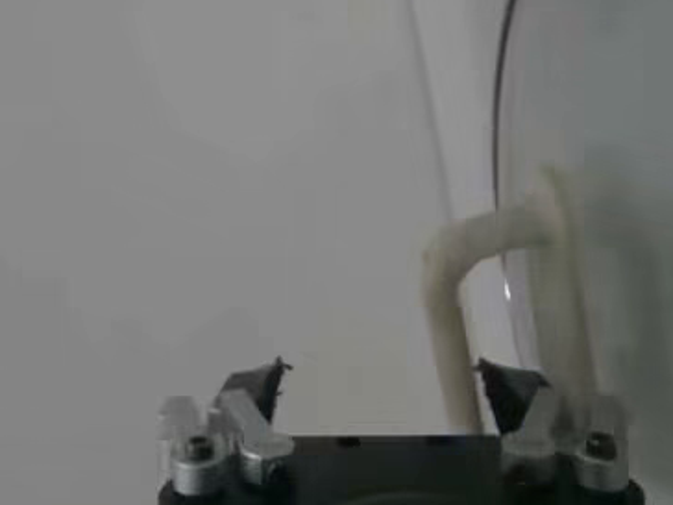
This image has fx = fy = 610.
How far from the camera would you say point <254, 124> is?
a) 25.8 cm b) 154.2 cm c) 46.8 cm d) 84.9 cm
c)
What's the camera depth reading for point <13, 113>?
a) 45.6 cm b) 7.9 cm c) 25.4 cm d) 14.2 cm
a)
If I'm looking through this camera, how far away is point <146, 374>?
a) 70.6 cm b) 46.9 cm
b)
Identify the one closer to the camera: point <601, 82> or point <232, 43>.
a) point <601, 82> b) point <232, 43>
a)
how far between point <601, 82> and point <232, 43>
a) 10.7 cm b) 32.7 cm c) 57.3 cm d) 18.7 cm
b)
